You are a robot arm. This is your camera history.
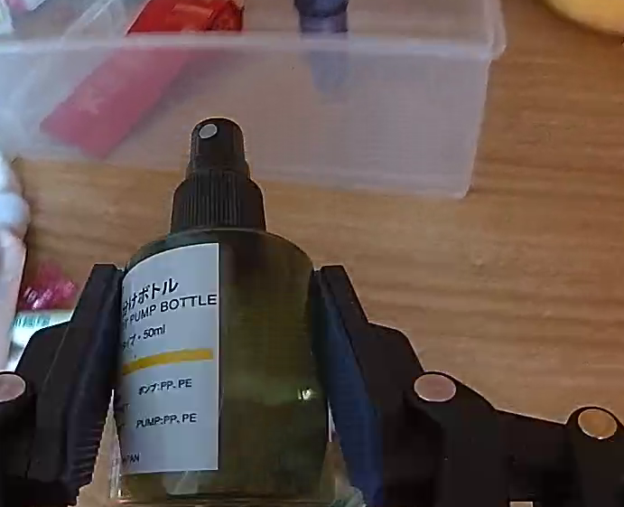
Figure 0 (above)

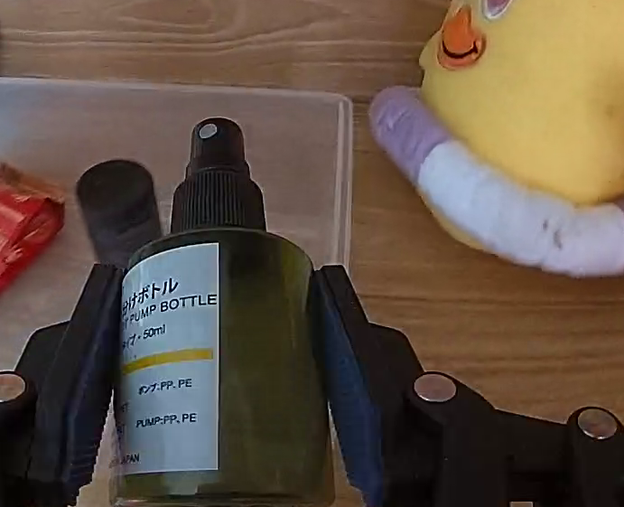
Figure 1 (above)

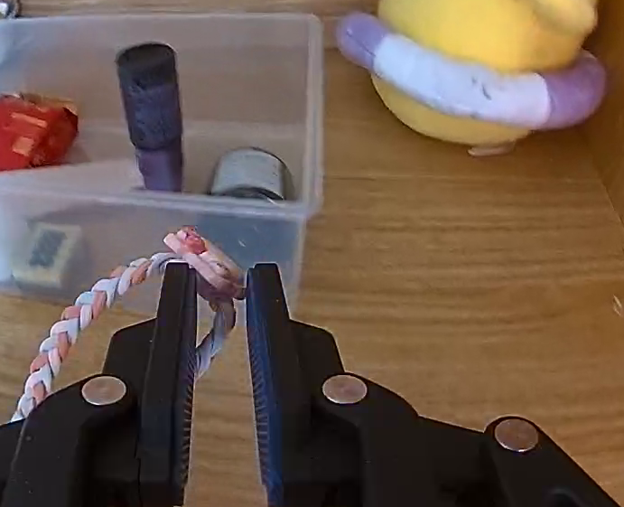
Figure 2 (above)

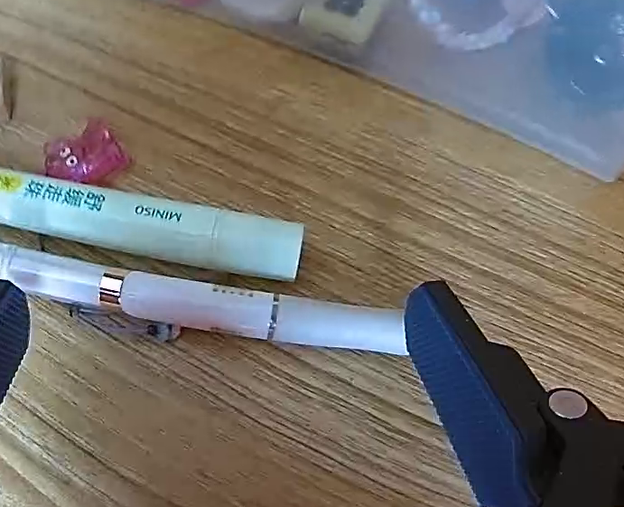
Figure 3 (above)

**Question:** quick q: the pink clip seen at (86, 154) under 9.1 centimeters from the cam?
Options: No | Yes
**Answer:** No

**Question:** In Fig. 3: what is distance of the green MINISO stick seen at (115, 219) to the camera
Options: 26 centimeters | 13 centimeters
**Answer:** 13 centimeters

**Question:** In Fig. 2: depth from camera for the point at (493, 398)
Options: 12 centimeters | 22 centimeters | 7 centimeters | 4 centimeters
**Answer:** 22 centimeters

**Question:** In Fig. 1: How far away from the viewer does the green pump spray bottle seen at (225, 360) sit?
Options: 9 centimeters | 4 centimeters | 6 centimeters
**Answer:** 9 centimeters

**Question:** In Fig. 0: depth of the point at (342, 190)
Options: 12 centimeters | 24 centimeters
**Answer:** 24 centimeters

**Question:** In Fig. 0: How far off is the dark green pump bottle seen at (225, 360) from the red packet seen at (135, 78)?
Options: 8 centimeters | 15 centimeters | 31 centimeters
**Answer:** 15 centimeters

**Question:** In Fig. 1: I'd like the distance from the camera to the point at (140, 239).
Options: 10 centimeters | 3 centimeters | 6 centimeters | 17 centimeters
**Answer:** 17 centimeters

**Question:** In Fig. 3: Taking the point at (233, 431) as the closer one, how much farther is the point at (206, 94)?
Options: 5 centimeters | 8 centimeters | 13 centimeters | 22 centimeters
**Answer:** 5 centimeters

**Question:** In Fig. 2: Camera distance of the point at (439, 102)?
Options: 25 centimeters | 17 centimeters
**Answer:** 25 centimeters

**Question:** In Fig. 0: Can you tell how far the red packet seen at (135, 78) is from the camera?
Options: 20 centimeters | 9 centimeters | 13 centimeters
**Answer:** 20 centimeters

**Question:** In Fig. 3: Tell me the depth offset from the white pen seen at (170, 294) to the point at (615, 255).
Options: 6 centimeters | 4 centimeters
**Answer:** 4 centimeters

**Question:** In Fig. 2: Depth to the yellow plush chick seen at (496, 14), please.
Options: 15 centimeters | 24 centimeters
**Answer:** 24 centimeters

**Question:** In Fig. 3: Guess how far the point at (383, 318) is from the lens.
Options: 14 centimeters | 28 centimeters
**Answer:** 14 centimeters

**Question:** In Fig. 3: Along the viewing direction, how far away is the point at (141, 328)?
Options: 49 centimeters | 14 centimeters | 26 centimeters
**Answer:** 14 centimeters

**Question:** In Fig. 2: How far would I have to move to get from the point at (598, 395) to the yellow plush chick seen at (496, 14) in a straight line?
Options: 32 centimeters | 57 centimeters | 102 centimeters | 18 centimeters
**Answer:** 18 centimeters

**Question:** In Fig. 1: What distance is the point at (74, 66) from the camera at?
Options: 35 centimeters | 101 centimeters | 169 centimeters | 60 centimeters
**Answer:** 35 centimeters

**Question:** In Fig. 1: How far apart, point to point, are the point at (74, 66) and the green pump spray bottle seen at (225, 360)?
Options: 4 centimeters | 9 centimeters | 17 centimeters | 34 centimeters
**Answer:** 34 centimeters

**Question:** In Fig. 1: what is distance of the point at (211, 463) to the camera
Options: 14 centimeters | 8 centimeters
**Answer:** 8 centimeters

